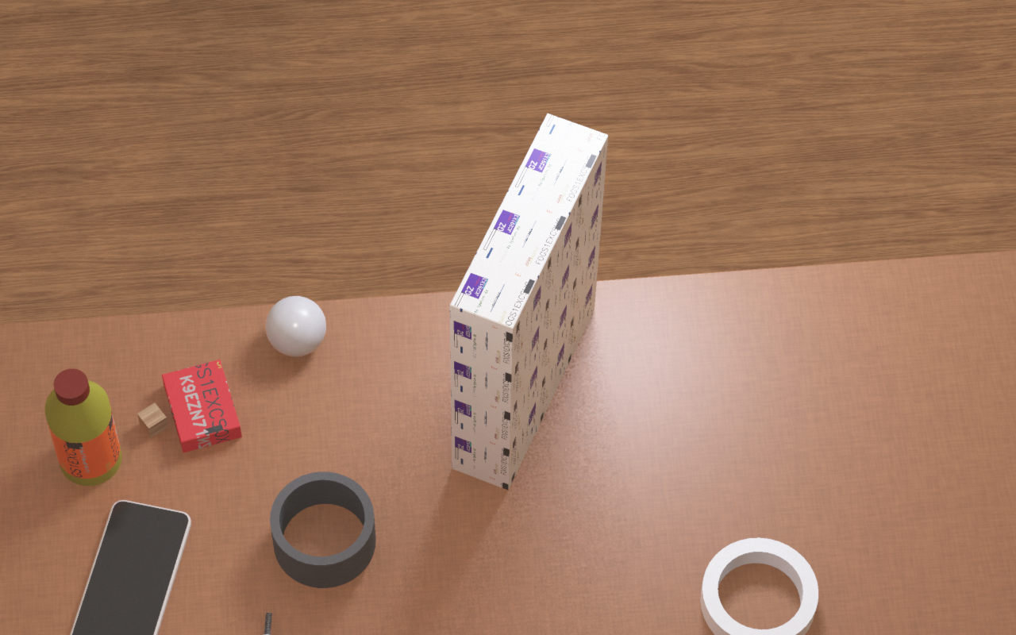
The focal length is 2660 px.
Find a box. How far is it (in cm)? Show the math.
Pixel: (202, 406)
Endpoints: (190, 367), (213, 445)
Apparent span = √((213 - 190)² + (445 - 367)²) = 81 px
Physical span ≈ 7.8 cm
Distance = focal length × physical span / apparent span = 2660 × 7.8 / 81 = 256.1 cm
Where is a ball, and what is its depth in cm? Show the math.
Pixel: (295, 326)
Endpoints: (265, 326), (325, 326)
Apparent span = 325 - 265 = 60 px
Physical span ≈ 5.6 cm
Distance = focal length × physical span / apparent span = 2660 × 5.6 / 60 = 248.3 cm
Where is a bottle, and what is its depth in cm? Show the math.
Pixel: (82, 429)
Endpoints: (51, 434), (113, 419)
Apparent span = √((113 - 51)² + (434 - 419)²) = 64 px
Physical span ≈ 5.6 cm
Distance = focal length × physical span / apparent span = 2660 × 5.6 / 64 = 232.7 cm
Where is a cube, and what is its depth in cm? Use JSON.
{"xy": [152, 420], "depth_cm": 244.8}
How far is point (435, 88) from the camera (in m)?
3.739
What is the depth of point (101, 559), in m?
2.388
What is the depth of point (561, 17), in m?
3.804
